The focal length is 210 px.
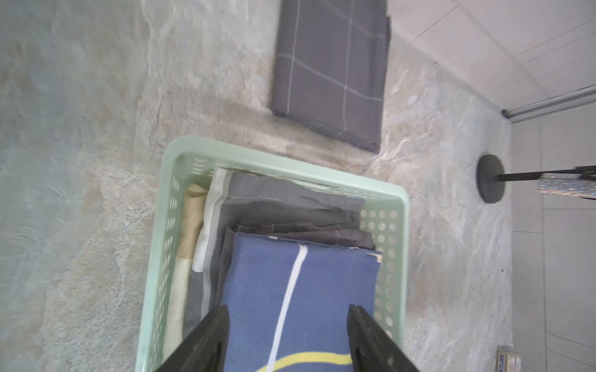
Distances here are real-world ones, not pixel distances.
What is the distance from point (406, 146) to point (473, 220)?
0.269 metres

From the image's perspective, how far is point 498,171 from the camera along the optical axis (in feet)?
1.667

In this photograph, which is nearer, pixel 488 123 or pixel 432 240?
pixel 432 240

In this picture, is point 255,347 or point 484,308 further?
point 484,308

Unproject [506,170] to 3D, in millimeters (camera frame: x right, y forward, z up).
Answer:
(579, 563, 52)

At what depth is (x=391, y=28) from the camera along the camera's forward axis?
0.351 m

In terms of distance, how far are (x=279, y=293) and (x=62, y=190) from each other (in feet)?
0.637

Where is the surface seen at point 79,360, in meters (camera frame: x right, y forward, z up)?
(-0.175, 0.170, -0.130)

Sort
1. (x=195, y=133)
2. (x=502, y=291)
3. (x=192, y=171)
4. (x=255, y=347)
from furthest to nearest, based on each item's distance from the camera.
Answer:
(x=502, y=291)
(x=195, y=133)
(x=192, y=171)
(x=255, y=347)

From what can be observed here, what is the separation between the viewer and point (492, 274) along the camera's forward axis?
19.81 inches

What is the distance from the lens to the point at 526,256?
1.781ft

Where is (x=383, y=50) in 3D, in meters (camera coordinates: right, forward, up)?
(0.141, 0.323, 0.204)

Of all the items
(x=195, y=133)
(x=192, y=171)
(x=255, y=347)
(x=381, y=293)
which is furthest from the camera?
(x=381, y=293)

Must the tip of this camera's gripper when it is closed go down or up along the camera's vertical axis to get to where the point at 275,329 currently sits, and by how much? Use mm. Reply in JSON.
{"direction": "down", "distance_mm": 56}

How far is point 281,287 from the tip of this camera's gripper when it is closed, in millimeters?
79

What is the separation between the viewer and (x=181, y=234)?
0.188 meters

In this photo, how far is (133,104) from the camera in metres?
0.194

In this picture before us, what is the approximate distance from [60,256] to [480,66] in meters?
0.721

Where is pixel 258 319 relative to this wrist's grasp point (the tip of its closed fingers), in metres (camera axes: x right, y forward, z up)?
(-0.026, 0.066, -0.043)

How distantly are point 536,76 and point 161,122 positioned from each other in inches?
28.82

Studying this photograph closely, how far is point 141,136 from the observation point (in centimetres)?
19.6

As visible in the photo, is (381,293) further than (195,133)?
Yes

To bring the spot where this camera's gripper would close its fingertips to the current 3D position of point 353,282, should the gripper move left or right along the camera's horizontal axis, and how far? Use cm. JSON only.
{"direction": "right", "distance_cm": 6.2}

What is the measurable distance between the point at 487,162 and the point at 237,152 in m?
0.603

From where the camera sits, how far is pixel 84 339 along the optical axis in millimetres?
172

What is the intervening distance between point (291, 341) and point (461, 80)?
0.604 meters

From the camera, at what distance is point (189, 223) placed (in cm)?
18.7
